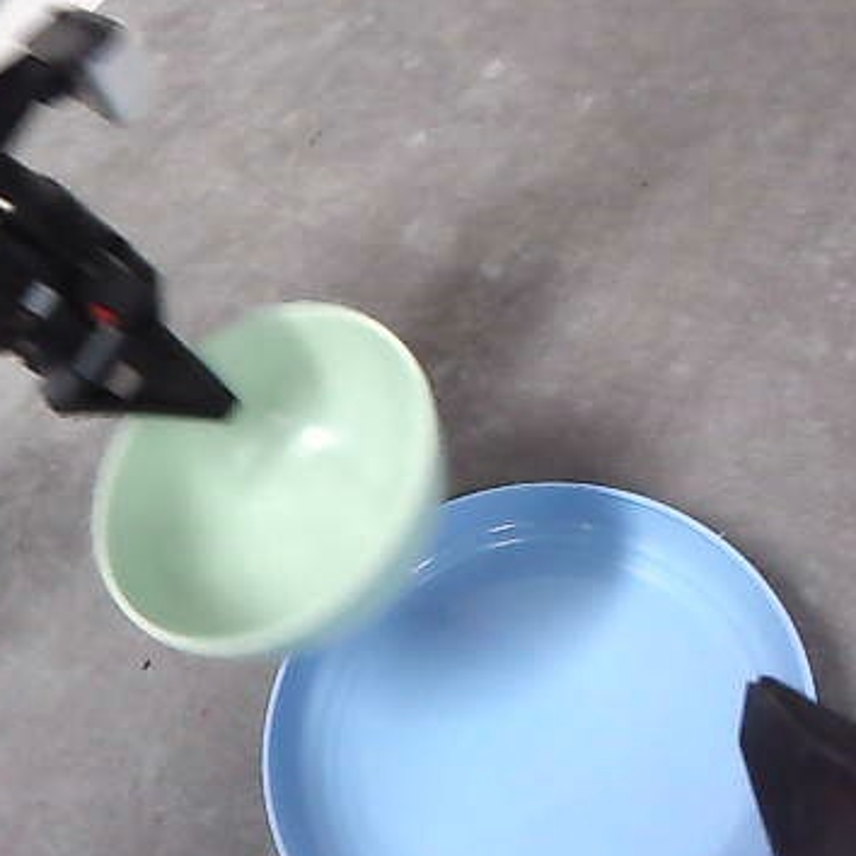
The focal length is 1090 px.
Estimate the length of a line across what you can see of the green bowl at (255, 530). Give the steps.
Actual size ≈ 14.1 cm
Opposite edges: (140, 628), (412, 356)
Apparent size = √((412 − 140)² + (628 − 356)²) = 385 px
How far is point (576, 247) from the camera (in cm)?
56.0
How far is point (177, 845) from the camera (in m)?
0.435
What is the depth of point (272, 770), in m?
0.409
